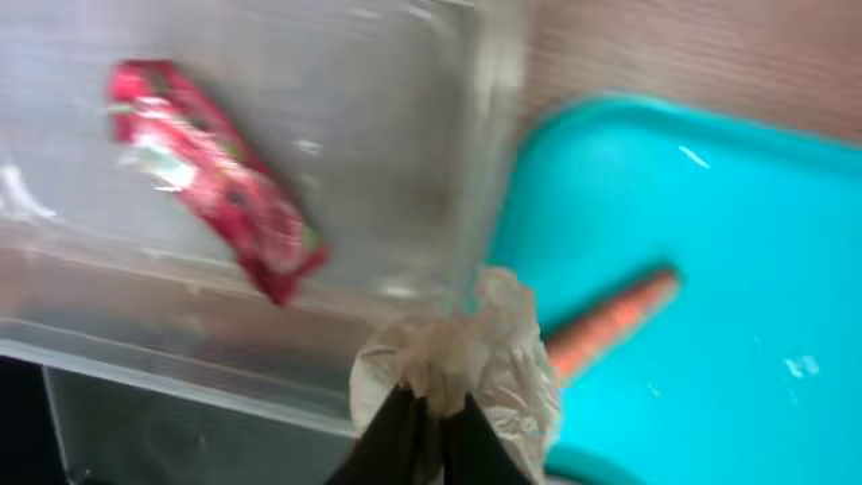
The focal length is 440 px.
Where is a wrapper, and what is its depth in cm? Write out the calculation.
Location: (216, 175)
Edge pixels: (115, 68), (307, 275)
Apparent span = √((307 − 115)² + (275 − 68)²) = 282 px
Real span ≈ 14.6 cm
Depth = focal length × real span / apparent span = 440 × 14.6 / 282 = 22.8 cm
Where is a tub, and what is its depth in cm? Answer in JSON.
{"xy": [492, 148], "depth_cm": 22.7}
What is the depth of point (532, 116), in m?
0.221
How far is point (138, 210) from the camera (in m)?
0.270
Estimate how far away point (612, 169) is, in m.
0.221
